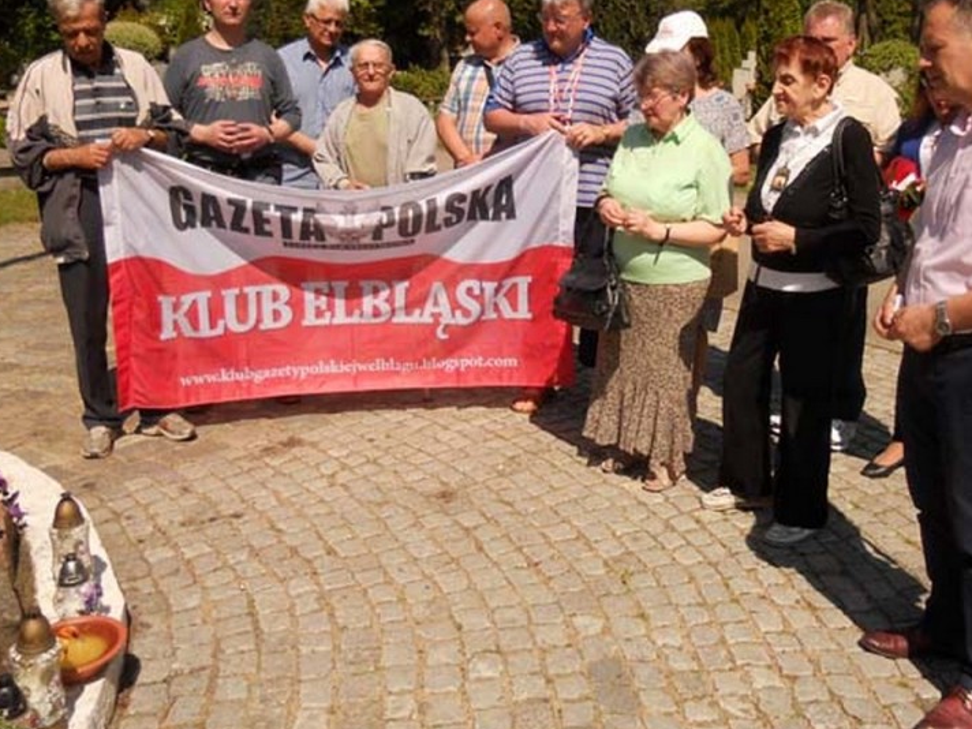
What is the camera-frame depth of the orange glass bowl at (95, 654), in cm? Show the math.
Opposite edges: (54, 634), (128, 634)
Physical size across the view ≈ 21.9 cm
Size in the image = 128 - 54 = 74 px
Focal length ≈ 1060 px
Distance = focal length * physical size / size in the image = 1060 * 21.9 / 74 = 313.7 cm
